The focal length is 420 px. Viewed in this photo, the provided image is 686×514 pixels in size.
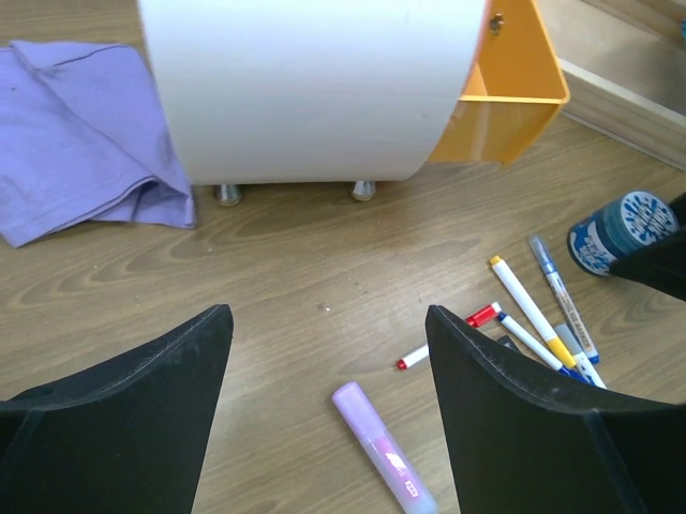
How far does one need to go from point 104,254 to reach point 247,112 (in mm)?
201

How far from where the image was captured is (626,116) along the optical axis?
18.91 inches

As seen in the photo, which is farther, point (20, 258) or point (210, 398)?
point (20, 258)

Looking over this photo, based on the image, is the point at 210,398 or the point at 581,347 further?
the point at 581,347

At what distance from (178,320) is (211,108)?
0.184 m

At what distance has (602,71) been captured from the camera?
0.543 m

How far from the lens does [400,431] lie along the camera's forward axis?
1.122 feet

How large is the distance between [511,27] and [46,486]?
0.365m

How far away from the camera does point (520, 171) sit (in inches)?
18.25

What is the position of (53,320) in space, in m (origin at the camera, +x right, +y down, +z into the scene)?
(-0.225, 0.045, 0.319)

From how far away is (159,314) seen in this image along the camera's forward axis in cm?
33.7

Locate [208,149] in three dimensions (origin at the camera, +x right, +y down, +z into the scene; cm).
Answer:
(-8.3, -6.9, 25.4)

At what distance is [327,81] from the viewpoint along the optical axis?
0.218 metres

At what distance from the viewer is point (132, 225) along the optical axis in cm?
35.7

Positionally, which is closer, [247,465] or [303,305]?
[247,465]

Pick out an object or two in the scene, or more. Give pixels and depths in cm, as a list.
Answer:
- pink bar (384, 460): 31.7 cm

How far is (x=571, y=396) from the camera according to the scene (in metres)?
0.071

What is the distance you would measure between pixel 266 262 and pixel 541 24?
0.901 feet
